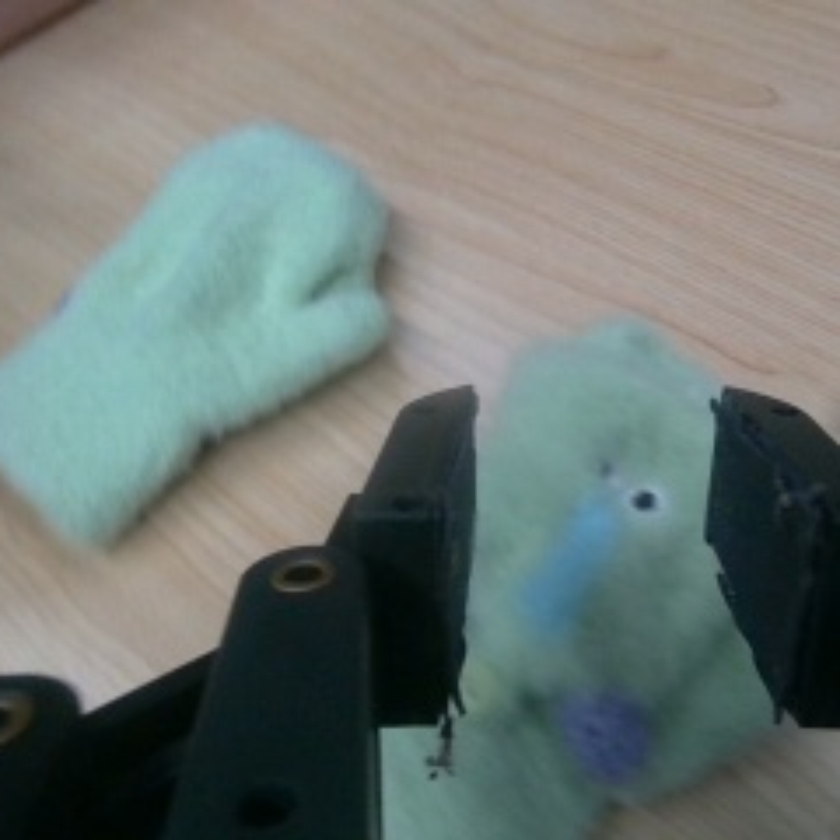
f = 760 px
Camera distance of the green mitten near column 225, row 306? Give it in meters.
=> 0.183 m
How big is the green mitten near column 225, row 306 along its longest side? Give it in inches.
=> 4.2 in
